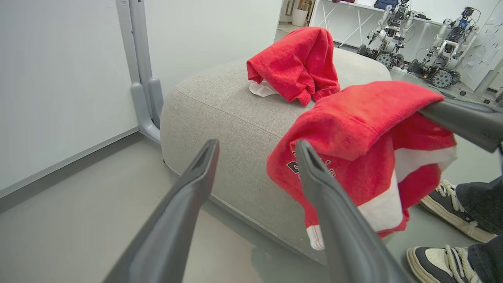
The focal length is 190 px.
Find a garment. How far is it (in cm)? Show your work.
Position in the image: (294, 65)
Endpoints: (281, 38), (309, 102)
Span in the image = √((309 - 281)² + (102 - 38)²) = 70 px
True span ≈ 12.8 cm
Depth = focal length · true span / span in the image = 190 · 12.8 / 70 = 34.7 cm
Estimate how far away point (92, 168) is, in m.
0.60
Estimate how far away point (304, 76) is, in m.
0.38
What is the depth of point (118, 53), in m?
0.53
